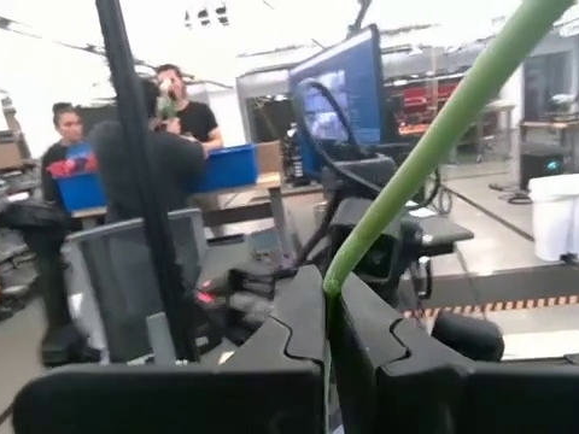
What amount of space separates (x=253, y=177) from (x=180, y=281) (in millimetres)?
1840

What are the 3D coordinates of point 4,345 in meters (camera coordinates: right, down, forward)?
(-2.157, 0.971, 2.903)

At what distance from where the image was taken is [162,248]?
66.4cm

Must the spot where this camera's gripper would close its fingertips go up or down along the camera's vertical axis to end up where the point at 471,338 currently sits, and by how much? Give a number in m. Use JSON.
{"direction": "down", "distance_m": 0.062}

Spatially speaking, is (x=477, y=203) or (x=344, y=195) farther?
(x=477, y=203)

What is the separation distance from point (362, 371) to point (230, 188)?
241.9 centimetres

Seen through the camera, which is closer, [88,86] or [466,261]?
[466,261]

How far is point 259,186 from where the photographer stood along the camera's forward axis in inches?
99.20

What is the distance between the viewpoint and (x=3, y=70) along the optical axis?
3696mm

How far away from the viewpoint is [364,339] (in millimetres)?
67

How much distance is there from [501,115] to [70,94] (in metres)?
5.10

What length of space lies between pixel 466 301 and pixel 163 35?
13.534ft

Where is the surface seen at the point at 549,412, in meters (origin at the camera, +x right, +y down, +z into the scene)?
(0.024, 0.018, 0.035)

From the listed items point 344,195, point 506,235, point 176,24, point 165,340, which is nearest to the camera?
point 344,195

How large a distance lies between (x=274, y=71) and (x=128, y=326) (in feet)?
12.35

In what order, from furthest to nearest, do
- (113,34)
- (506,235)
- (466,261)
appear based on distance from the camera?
(506,235) > (466,261) > (113,34)

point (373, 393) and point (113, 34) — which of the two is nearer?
point (373, 393)

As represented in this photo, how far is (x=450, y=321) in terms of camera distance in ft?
0.89

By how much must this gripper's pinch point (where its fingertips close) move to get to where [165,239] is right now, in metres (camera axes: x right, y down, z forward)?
(-0.221, 0.019, 0.557)

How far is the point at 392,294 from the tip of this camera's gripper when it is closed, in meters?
0.19

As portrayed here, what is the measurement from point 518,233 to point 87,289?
376.1 cm

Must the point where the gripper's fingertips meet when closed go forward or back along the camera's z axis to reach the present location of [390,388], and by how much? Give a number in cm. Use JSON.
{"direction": "back", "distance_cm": 5.3}

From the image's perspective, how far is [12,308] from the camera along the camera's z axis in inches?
137.89

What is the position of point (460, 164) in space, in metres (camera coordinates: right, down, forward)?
(2.350, -0.721, 5.394)

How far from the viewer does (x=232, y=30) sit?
4446 millimetres

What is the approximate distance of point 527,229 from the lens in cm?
376.4

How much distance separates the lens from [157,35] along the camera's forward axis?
441.2 cm
